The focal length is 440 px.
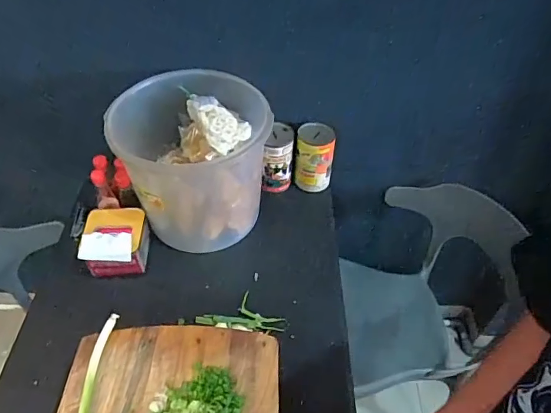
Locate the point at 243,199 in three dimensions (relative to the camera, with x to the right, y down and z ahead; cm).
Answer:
(-6.2, -1.3, 83.4)

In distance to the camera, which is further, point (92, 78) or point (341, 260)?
point (341, 260)

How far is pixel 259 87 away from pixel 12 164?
2.717ft

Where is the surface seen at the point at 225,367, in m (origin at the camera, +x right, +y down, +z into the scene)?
(-0.069, 0.220, 0.597)

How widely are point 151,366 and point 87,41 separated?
2.137 ft

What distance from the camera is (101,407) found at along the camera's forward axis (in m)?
0.56

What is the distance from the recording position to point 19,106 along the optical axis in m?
1.09

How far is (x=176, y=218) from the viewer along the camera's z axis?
2.826 feet

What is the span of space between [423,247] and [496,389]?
781 mm

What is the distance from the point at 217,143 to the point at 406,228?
61.1 centimetres

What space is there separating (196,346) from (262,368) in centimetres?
9.8

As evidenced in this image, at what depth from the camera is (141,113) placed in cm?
87.8

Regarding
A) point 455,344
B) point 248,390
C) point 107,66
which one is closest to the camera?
point 248,390

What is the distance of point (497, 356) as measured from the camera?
1.566 ft

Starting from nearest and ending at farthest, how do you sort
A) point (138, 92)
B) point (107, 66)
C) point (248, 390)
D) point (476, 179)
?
point (248, 390) → point (138, 92) → point (107, 66) → point (476, 179)

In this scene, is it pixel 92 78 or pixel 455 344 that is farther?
pixel 455 344

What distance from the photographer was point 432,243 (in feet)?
3.93

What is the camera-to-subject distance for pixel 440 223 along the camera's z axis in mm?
1164

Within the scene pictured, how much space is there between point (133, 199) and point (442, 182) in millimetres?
728

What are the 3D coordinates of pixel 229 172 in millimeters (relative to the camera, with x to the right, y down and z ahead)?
(-80, -59, 756)

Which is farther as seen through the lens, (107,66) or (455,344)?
(455,344)

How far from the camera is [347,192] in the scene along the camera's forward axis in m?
1.13

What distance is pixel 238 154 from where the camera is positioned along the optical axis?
28.94 inches
